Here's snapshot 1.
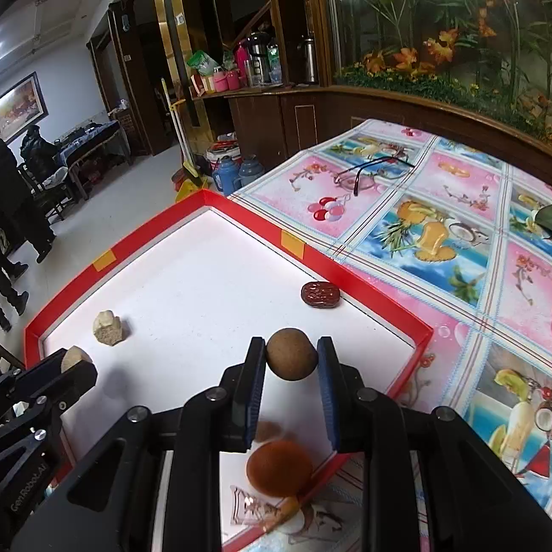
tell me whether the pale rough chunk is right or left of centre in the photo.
left
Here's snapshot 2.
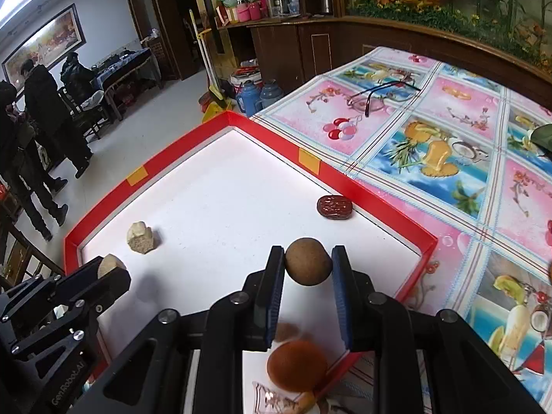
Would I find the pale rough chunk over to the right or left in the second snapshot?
left
